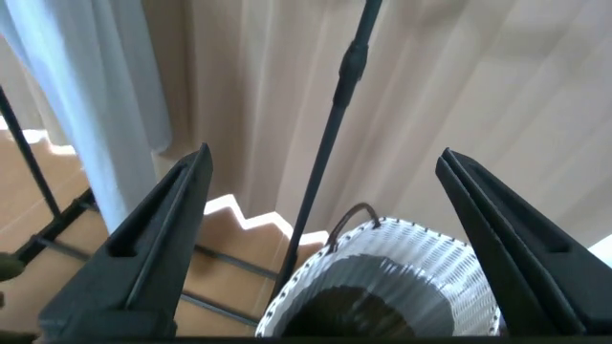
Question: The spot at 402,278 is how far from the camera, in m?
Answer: 0.828 metres.

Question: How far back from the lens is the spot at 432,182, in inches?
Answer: 33.7 inches.

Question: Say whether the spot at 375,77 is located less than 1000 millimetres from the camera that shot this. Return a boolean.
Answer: True

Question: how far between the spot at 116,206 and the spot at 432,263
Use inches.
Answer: 27.8 inches.

